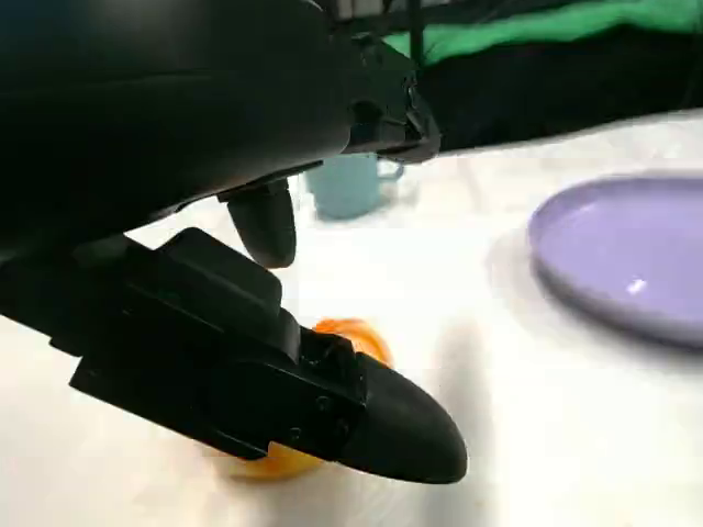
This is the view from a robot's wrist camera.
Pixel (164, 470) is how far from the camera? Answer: ~21.9 cm
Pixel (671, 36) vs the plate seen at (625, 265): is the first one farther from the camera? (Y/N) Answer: Y
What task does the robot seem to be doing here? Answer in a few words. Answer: picking up an orange object
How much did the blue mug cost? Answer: I can't tell the mug's price from this photo.
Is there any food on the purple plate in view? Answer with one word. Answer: No
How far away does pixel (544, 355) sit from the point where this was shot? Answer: ~24.3 cm
